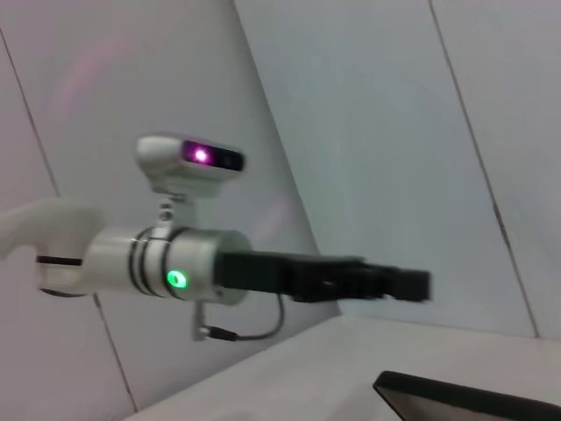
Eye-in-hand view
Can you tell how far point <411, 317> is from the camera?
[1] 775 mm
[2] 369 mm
[1]
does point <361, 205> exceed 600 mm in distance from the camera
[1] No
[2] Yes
[2]
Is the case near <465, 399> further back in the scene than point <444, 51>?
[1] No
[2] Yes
[1]
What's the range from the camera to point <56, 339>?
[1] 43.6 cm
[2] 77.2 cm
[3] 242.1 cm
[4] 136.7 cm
[2]
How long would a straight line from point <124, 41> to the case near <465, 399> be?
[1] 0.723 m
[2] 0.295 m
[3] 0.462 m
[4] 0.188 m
[1]
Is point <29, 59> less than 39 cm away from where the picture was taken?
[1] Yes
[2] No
[2]
